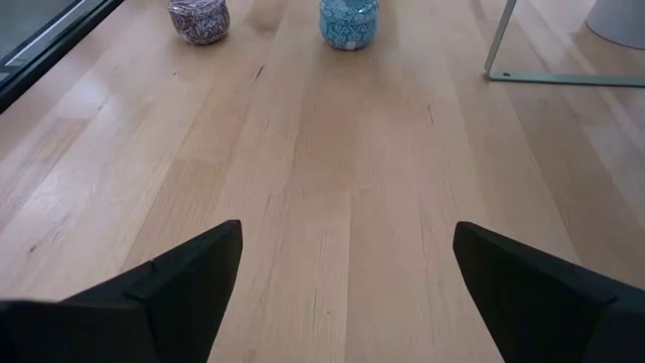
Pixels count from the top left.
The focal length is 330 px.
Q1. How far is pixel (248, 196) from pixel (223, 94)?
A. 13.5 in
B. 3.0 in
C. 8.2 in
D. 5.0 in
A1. D.

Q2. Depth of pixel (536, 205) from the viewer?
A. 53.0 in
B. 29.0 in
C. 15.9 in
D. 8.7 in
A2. D.

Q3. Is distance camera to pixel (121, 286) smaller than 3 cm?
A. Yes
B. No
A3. B.

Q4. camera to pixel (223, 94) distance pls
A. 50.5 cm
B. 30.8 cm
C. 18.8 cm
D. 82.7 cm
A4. B.

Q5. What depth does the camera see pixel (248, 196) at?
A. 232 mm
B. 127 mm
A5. A.

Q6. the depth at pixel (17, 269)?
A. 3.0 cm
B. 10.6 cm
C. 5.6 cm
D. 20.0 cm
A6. D.

